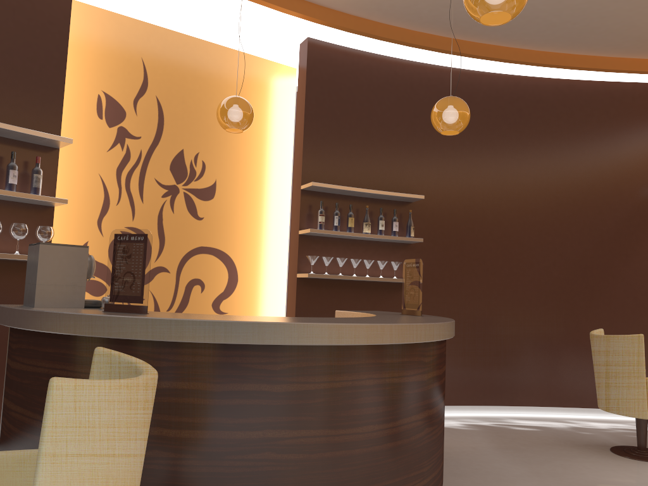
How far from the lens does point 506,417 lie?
597 centimetres

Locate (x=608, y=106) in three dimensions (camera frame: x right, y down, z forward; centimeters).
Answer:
(326, -156, 644)

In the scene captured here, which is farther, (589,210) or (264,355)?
(589,210)

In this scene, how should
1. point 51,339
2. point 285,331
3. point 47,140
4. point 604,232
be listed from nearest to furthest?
point 285,331 < point 51,339 < point 47,140 < point 604,232

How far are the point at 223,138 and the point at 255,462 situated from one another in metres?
4.07

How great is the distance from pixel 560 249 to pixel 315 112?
3.12 m

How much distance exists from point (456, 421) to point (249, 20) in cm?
451

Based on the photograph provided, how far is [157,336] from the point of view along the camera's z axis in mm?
2438

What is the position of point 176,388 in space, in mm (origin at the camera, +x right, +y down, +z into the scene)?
(-646, 641, 2464)

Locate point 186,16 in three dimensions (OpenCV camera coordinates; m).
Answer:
(-1.35, -2.22, 5.51)

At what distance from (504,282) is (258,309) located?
8.89ft

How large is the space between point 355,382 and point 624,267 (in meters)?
4.83

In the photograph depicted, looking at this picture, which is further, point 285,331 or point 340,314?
point 340,314

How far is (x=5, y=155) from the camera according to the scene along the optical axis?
13.1ft

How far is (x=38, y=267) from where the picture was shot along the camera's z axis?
292cm

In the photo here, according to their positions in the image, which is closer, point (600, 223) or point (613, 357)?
point (613, 357)

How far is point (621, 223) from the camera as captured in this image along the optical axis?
6318 mm

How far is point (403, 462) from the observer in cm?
287

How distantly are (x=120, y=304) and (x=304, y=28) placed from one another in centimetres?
388

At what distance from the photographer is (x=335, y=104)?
576 cm

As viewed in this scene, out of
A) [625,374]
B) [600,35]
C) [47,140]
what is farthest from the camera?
[600,35]

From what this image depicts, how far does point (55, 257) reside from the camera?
2.97 metres

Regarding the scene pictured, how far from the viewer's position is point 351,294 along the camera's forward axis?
224 inches
